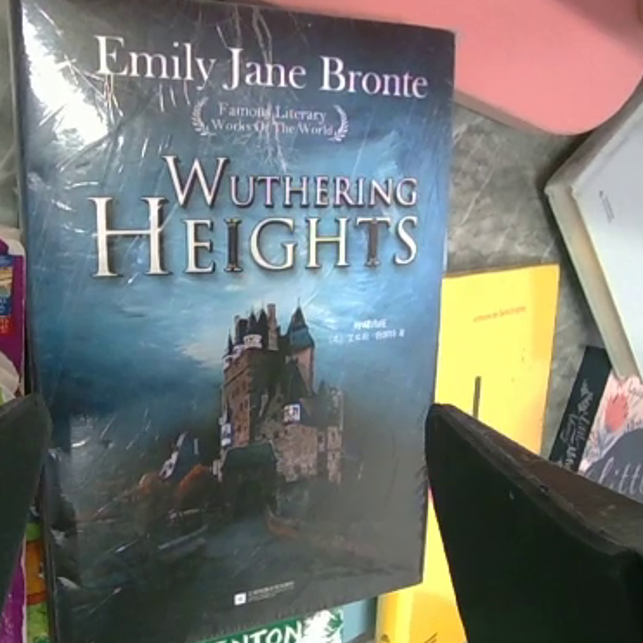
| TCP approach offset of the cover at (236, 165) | 95 mm |
